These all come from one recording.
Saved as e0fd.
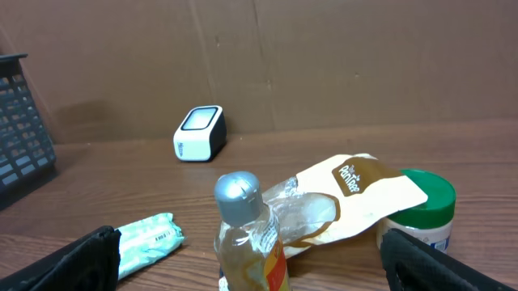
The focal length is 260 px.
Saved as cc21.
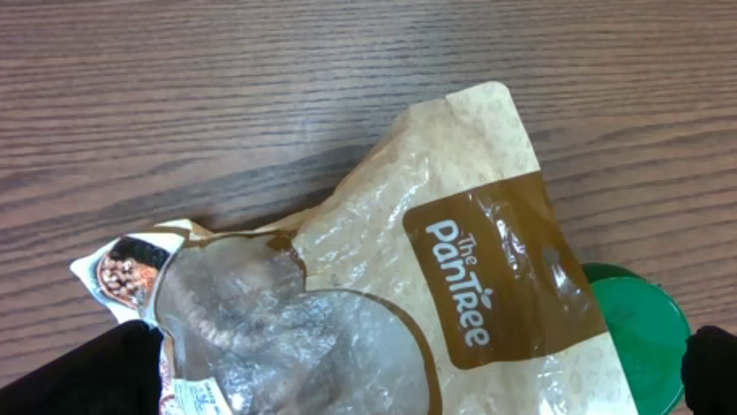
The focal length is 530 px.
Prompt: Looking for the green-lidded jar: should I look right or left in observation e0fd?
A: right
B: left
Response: A

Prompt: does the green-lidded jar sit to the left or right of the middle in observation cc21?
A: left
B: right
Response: B

